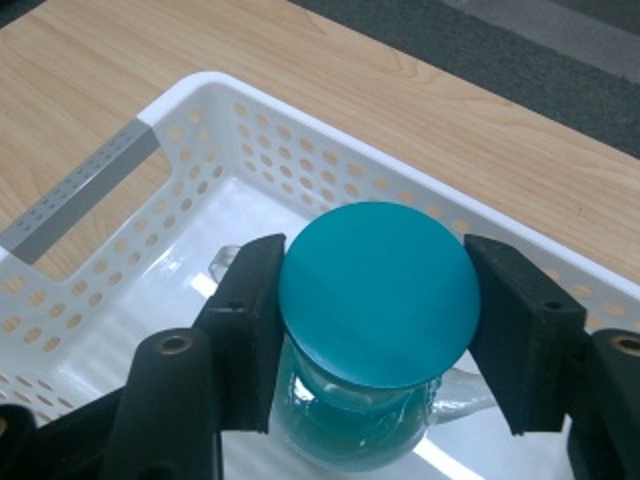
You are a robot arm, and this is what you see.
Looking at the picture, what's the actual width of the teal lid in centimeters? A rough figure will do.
4
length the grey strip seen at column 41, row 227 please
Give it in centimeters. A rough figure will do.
8
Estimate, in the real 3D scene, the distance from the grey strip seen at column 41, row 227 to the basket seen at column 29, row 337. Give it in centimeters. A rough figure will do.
6
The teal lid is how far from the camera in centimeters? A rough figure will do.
8
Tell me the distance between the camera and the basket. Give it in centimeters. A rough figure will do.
20
